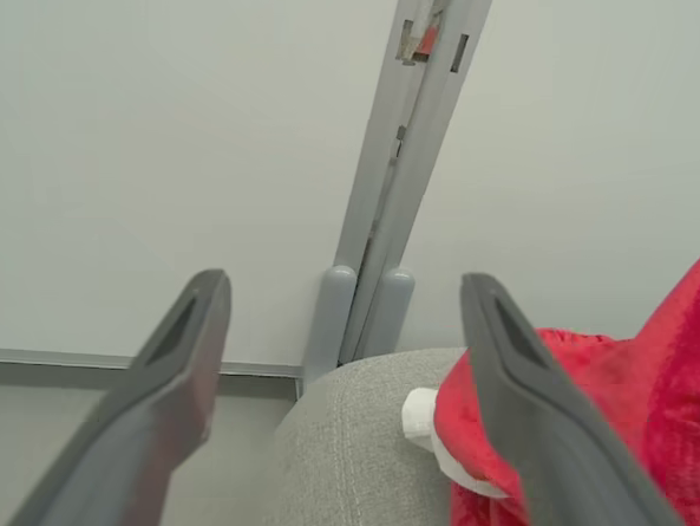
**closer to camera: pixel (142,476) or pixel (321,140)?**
pixel (142,476)

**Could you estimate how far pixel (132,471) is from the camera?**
around 72 mm

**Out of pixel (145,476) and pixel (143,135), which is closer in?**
pixel (145,476)

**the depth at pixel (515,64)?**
around 560 mm

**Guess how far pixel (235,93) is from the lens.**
around 530 mm

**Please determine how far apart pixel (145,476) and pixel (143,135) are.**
around 513 mm

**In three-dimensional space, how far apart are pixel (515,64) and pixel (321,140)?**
around 201 mm

